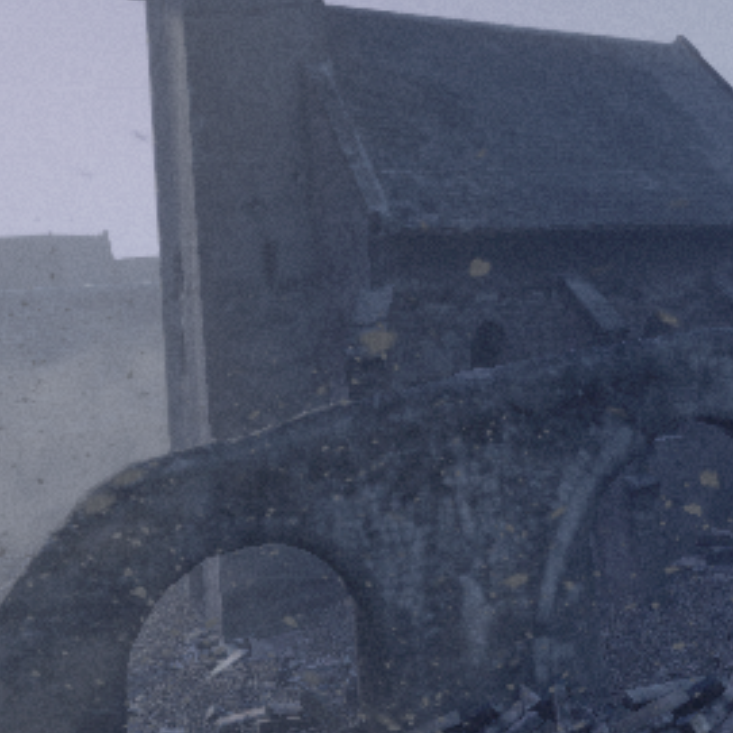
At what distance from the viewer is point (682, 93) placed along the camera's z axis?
74.2 ft

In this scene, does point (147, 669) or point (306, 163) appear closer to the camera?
point (147, 669)

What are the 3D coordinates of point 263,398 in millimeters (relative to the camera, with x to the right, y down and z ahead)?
(-1900, 482, 17143)

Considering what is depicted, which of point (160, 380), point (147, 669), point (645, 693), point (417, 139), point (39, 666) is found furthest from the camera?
point (160, 380)

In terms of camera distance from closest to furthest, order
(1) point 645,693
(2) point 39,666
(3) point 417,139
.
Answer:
(2) point 39,666, (1) point 645,693, (3) point 417,139

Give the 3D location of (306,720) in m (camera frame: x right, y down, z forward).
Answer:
(-0.68, 4.37, 11.95)

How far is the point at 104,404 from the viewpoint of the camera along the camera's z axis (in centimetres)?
3639

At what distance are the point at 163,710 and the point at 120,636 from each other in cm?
372

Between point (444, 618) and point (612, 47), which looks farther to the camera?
point (612, 47)

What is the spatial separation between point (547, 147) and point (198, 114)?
7653mm

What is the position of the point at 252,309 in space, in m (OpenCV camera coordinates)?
(-2.14, -1.23, 17.08)

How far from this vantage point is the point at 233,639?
16.6 m

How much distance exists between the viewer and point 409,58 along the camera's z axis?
764 inches

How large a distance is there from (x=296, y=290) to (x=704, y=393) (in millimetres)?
8136

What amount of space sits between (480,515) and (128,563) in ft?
14.5

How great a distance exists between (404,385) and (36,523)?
62.4 feet

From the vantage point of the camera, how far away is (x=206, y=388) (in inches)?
657

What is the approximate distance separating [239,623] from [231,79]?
1034 cm

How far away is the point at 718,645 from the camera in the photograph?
13.2 m

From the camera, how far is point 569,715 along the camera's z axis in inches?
442

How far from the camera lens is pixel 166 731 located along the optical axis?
13.0m

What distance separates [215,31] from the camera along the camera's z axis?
665 inches

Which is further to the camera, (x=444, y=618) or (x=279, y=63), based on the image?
(x=279, y=63)
